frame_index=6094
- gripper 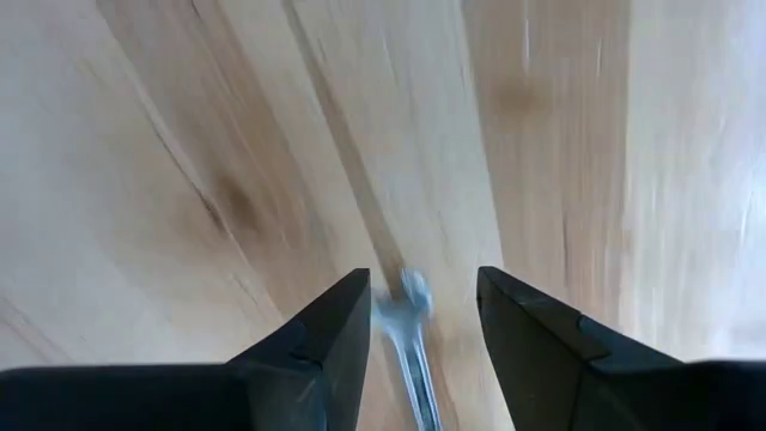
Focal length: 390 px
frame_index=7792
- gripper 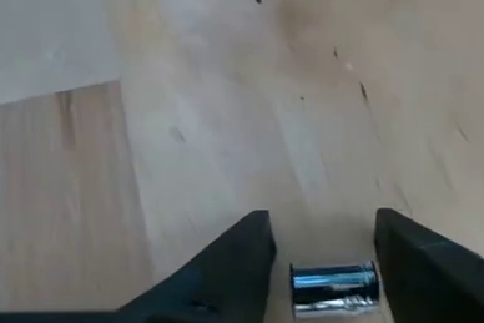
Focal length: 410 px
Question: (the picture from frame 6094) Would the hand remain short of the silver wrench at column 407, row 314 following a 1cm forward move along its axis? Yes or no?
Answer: yes

